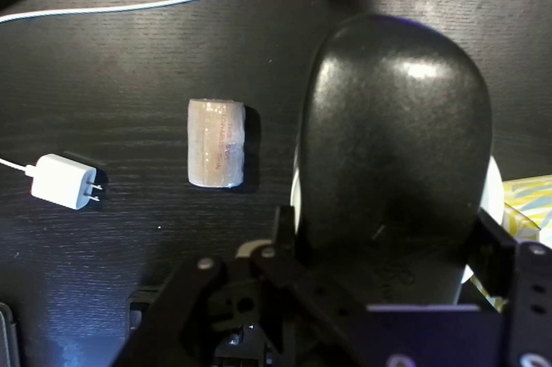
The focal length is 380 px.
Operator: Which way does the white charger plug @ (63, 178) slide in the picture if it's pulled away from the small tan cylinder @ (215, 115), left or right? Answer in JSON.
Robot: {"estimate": "left"}
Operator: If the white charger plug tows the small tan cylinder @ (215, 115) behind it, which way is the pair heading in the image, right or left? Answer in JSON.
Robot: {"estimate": "left"}
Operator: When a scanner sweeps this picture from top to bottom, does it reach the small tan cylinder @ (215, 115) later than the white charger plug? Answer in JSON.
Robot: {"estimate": "no"}
